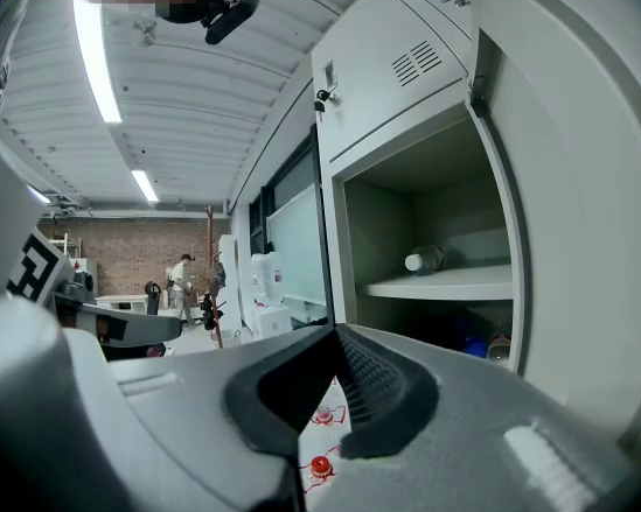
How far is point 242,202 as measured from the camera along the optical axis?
3465 millimetres

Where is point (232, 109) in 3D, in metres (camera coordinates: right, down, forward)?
(-0.959, -1.519, 1.413)

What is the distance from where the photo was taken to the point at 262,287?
1.41m

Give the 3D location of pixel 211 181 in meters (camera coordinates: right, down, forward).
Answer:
(-2.039, -1.344, 2.861)

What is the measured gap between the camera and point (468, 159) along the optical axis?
0.26m

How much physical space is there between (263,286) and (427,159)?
54.59 inches

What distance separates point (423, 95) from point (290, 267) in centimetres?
215.6

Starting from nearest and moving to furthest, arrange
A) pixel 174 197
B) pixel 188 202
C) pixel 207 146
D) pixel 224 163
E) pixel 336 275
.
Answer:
1. pixel 336 275
2. pixel 207 146
3. pixel 224 163
4. pixel 174 197
5. pixel 188 202

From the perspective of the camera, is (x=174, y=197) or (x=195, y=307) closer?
(x=174, y=197)

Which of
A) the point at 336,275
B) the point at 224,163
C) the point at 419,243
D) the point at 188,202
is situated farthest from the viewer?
the point at 188,202

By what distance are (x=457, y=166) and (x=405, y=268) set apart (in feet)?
0.95

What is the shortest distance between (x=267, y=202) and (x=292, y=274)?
1.42m

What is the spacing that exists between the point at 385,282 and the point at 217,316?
1334 millimetres

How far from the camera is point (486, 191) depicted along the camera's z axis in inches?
13.88

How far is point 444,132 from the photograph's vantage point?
187mm

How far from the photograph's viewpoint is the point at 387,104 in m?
0.19

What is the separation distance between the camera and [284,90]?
4.128 feet

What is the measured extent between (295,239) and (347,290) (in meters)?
1.78

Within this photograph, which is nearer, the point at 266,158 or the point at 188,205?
the point at 266,158

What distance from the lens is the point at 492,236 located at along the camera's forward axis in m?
0.36

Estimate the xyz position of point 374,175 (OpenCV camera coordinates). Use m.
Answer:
(0.115, -0.174, 0.347)

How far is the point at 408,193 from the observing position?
19.38 inches

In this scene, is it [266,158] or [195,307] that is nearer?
[266,158]
